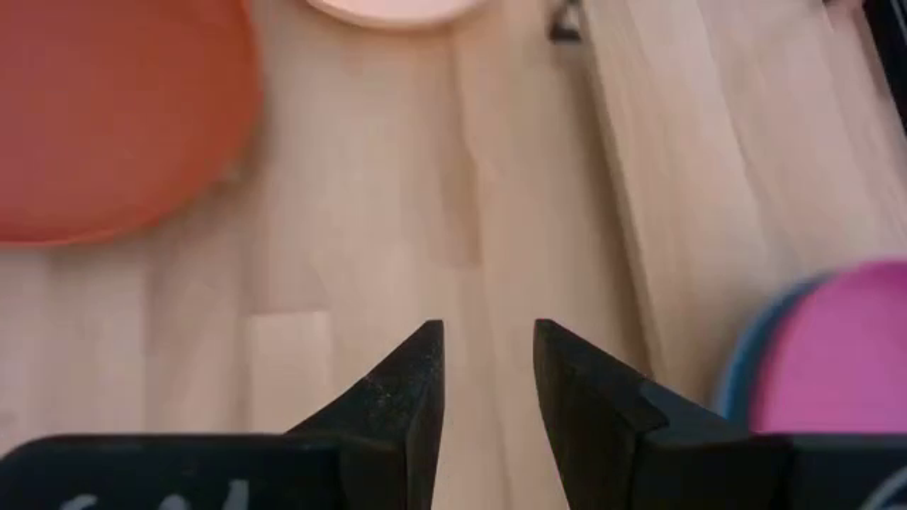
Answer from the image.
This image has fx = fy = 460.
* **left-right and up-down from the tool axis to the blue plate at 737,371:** 122 millimeters to the right / 68 millimeters down
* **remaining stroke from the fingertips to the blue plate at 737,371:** 84 millimeters
